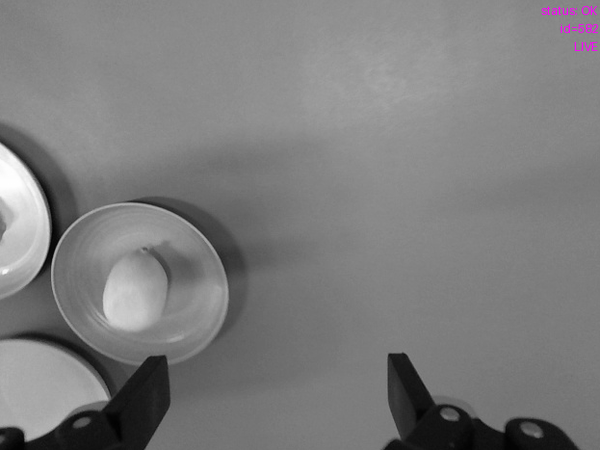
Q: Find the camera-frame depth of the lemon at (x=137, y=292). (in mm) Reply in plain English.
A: Depth: 387 millimetres.
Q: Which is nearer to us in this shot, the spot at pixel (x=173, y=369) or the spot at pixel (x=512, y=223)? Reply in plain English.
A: The spot at pixel (x=512, y=223) is closer.
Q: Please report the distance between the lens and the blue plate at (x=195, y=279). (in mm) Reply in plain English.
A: The depth is 436 millimetres.
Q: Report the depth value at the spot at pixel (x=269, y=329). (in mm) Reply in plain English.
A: The camera is 458 millimetres from the spot at pixel (x=269, y=329).
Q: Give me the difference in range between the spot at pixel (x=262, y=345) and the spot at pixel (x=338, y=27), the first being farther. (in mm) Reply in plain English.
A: 95 millimetres farther.
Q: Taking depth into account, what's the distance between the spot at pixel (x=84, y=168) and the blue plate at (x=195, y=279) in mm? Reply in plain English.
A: roughly 175 millimetres
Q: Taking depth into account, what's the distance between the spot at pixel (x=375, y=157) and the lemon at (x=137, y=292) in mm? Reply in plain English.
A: approx 288 millimetres
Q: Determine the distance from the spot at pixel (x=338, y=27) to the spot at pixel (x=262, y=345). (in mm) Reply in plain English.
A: I'd say 370 millimetres.
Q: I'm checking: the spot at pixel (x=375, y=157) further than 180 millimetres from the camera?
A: Yep
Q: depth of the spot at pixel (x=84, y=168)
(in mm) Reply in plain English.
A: Approximately 413 millimetres.
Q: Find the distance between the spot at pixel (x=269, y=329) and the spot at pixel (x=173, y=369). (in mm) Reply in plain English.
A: Roughly 138 millimetres in a straight line.
